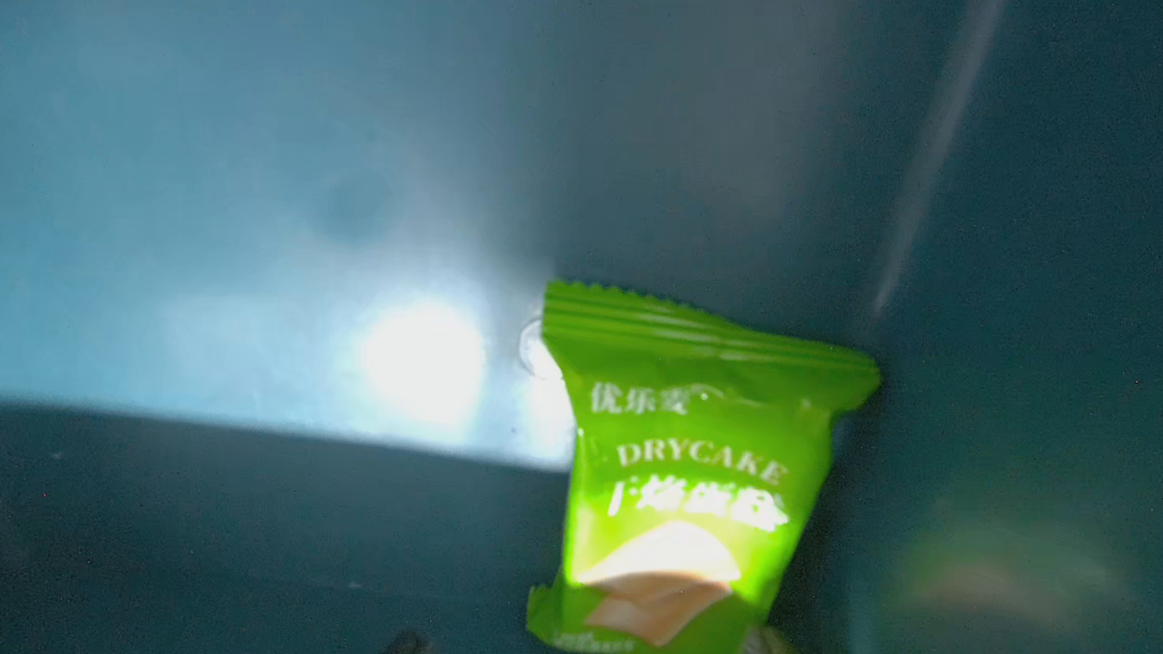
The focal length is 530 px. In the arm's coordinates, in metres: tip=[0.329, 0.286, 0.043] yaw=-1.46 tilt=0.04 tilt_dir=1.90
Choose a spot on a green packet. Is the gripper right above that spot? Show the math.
Green packet: at (706, 404)
Where the gripper would land: (622, 577)
Error right in the image ≈ 0.014 m
Error up in the image ≈ 0.036 m
Image right, in the arm's axes = (cos(yaw), sin(yaw)) = (cos(-1.46), sin(-1.46)) = (0.111, -0.994)
Image up, in the arm's axes = (-sin(yaw), cos(yaw)) = (0.994, 0.111)
Move = error right * image right + error up * image up = 0.014 * (0.111, -0.994) + 0.036 * (0.994, 0.111) = (0.037, -0.010) m
Goal = tip + move = (0.329, 0.286) + (0.037, -0.010) = (0.366, 0.276) m
Distance to move = sqrt(0.037^2 + (-0.010)^2) = 0.038 m
Lined up (within 0.02 m)? 0.038 >= 0.02, so no
